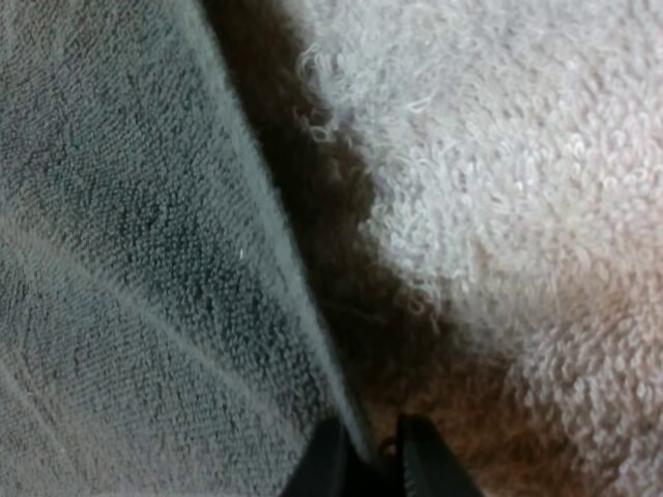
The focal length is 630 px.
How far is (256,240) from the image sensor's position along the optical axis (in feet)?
0.425

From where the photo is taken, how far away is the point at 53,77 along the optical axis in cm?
15.6

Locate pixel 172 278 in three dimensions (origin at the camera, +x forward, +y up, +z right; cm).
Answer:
(14.1, -0.4, -3.7)

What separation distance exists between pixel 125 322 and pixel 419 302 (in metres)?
0.071

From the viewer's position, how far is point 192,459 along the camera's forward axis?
0.485 feet

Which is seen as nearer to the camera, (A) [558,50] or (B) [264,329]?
(A) [558,50]

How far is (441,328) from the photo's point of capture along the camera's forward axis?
0.424 ft

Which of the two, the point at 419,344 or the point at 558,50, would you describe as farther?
the point at 419,344

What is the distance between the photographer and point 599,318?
110 millimetres

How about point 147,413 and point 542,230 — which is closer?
point 542,230

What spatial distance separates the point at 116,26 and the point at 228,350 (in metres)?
0.076

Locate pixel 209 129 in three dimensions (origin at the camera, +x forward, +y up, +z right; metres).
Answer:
(0.133, 0.027, -0.027)

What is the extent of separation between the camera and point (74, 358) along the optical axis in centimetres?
16.8

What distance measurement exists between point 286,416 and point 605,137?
78 mm

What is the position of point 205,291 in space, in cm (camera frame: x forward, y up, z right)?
(13.6, -0.7, -2.9)

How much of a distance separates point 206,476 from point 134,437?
0.025m

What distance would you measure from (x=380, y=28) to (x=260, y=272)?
0.054 m

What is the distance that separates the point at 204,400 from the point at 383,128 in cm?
7.1

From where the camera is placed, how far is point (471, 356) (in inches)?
4.97

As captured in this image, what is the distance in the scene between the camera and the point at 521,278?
0.384 ft

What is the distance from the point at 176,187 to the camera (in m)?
0.140
